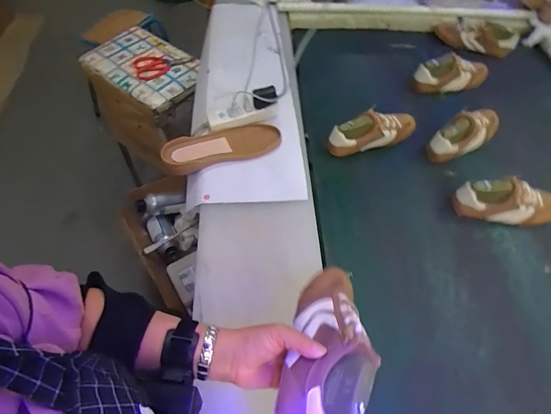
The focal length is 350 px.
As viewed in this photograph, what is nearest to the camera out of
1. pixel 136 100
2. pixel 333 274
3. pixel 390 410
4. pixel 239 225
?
pixel 333 274

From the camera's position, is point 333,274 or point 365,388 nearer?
point 365,388

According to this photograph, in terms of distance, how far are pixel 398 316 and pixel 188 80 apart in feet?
2.981

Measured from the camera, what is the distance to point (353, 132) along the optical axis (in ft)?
2.783

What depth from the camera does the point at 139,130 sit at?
1.229 m

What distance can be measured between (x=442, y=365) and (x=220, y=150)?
0.618 metres

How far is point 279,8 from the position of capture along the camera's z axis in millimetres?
1158

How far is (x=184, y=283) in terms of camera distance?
117.8cm

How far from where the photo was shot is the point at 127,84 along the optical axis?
42.51 inches

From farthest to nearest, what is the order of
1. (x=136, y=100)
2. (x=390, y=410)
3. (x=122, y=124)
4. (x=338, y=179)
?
(x=122, y=124) → (x=136, y=100) → (x=338, y=179) → (x=390, y=410)

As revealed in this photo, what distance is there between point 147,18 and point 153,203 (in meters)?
0.986

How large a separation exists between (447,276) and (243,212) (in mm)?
454

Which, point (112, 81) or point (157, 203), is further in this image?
point (157, 203)

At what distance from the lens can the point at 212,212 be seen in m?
0.759

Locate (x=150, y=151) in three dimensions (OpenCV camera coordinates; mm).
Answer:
(-471, -209, 1325)

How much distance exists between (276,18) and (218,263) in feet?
2.566

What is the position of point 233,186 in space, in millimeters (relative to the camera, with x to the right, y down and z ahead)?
(-95, -45, 787)

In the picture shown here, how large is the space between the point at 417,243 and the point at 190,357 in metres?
0.581

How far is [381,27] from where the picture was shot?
1.191 m

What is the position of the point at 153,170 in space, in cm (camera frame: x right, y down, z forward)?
(-68.9, -20.5, 198.5)

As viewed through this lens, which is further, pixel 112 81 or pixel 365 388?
pixel 112 81

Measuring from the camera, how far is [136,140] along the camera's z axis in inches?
51.80

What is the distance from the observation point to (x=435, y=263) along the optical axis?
2.488 feet
